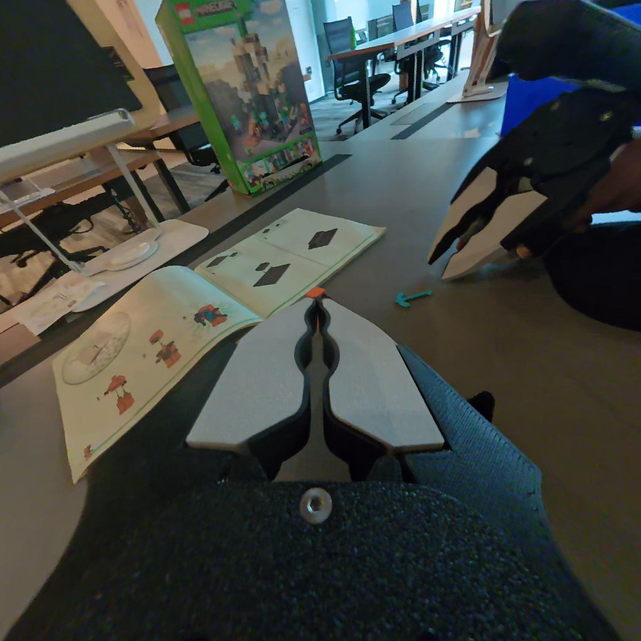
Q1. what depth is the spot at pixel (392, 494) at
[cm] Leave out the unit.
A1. 5.1

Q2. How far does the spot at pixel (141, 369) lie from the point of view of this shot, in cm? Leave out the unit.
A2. 24.5

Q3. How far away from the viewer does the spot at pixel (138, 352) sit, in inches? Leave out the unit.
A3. 10.2

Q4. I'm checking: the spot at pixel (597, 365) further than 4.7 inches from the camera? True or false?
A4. True

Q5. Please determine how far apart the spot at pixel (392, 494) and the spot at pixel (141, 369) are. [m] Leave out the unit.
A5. 0.263

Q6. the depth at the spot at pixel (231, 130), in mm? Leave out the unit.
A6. 470

